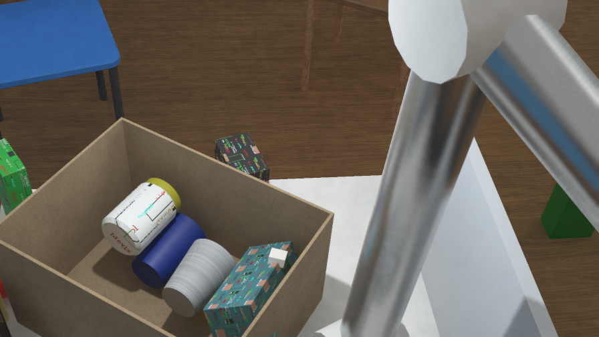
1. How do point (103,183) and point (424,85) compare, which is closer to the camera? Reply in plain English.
Point (424,85) is nearer.
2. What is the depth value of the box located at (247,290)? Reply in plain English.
41.0 inches or so.
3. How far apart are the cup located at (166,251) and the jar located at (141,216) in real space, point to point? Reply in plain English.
3.3 inches or so.
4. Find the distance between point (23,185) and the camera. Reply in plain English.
Somewhere near 47.4 inches.
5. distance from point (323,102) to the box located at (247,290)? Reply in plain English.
Just about 74.0 inches.
